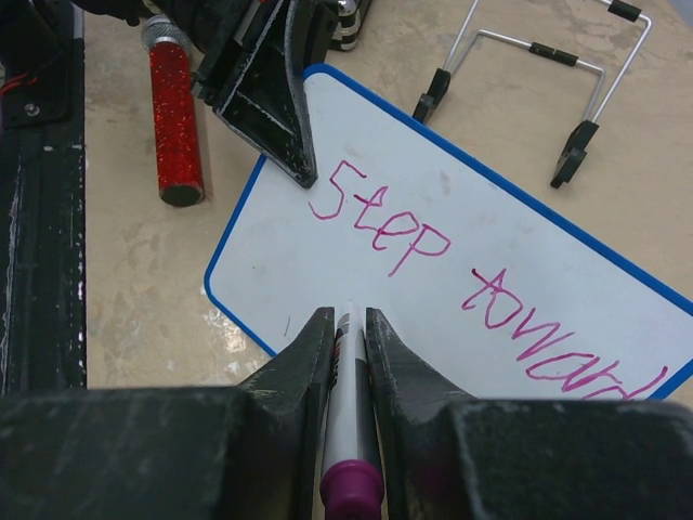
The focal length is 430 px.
Out of the spot at column 101, row 353 and the spot at column 599, row 108, closest to the camera is the spot at column 101, row 353.
Seen from the camera, the spot at column 7, row 362 lies at a depth of 354 millimetres.
Between the spot at column 226, row 199 and the spot at column 434, row 138, the more distant from the lens is the spot at column 226, row 199.
Along the camera's viewing axis, the spot at column 87, row 347 is 364 millimetres out.
The spot at column 638, row 259 appears at a camera distance of 378 millimetres.
The estimated distance from the spot at column 7, row 362 to the spot at column 638, row 259 is 554 millimetres.
From the spot at column 226, row 199 to the spot at column 101, row 353 it is 177 millimetres.
